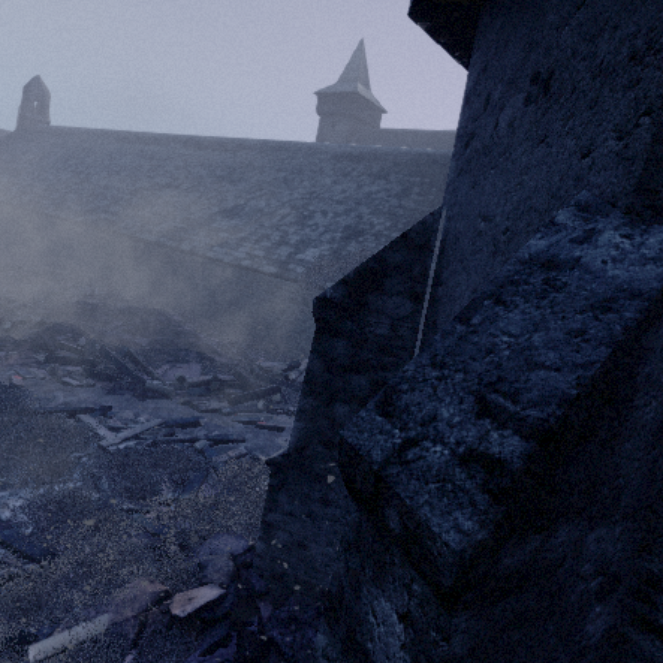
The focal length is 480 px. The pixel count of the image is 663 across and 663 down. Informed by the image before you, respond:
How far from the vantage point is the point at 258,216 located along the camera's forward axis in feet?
69.1

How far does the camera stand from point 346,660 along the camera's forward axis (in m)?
1.78

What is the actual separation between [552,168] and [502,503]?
1.99m

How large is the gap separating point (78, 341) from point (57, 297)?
7546 mm

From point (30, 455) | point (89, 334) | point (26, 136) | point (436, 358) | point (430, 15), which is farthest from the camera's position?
point (26, 136)

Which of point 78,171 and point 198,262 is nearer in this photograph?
point 198,262

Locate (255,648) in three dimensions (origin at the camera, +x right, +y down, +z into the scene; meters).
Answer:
(-0.73, 3.16, 5.13)

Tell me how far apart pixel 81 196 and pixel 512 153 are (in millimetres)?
30488

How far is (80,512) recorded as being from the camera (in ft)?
23.4

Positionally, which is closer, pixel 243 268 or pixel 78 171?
pixel 243 268

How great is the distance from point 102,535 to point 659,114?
7846 millimetres

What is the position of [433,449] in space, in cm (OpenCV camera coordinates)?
(32, 36, 149)

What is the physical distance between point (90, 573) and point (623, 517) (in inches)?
243

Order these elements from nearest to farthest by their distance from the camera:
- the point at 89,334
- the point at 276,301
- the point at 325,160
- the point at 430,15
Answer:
1. the point at 430,15
2. the point at 89,334
3. the point at 276,301
4. the point at 325,160

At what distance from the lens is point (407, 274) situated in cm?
471

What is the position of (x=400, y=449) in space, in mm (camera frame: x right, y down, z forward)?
(231, 380, 1570)

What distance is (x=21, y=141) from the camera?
4037 cm

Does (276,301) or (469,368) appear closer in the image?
(469,368)

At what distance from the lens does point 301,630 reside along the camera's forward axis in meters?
5.18

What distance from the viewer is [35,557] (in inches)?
256

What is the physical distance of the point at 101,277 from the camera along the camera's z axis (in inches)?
1001

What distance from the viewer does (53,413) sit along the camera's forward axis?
10.2 m

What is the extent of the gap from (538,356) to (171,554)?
6.38 m
